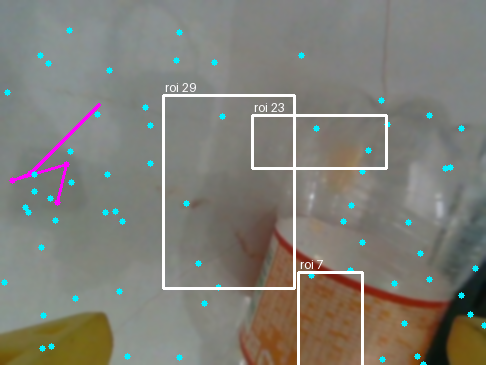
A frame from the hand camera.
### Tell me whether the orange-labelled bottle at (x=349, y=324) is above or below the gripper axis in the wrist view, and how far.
up by 9 millimeters

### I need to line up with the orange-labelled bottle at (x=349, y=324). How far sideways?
right by 17 millimeters

